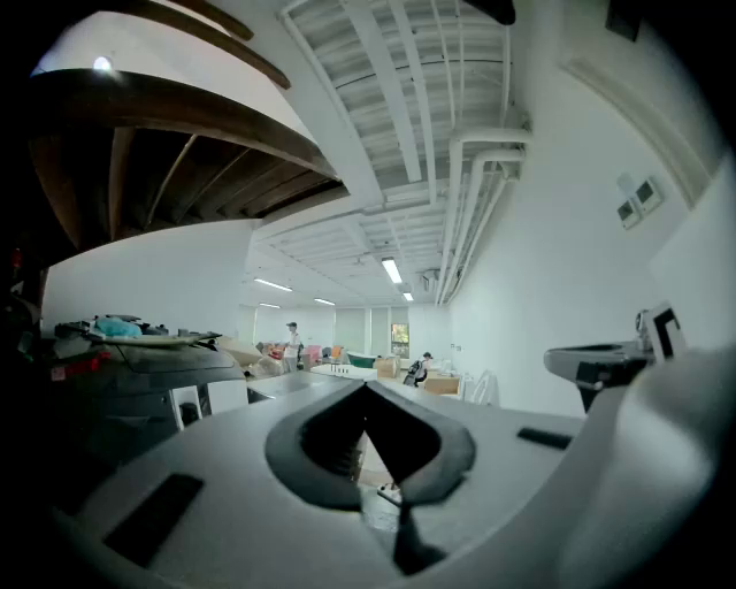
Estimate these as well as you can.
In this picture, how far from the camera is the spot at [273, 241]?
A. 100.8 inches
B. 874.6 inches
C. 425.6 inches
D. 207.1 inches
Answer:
A
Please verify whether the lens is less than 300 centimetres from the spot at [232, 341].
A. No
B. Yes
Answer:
B
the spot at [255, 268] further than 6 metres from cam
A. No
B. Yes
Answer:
A
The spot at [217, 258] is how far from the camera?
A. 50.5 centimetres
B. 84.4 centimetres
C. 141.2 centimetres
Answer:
C
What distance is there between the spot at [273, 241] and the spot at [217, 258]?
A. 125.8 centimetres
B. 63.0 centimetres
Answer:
A
